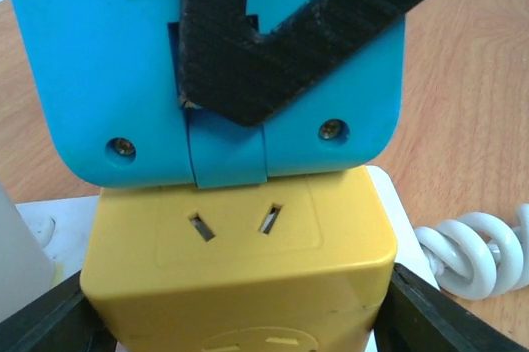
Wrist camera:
### To bring the long white power strip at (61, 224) toward the yellow cube plug, should the gripper drag it rightward in the image?
yes

### A pointer held at the long white power strip should indicate the yellow cube plug. Which way in the image does it aim horizontally, right or left?
right

### Is `depth(the yellow cube plug) - depth(the long white power strip)` positive or negative?
negative

### If a grayscale depth render shows close things white and distant things black, which would be whiter, the long white power strip or the yellow cube plug?
the yellow cube plug

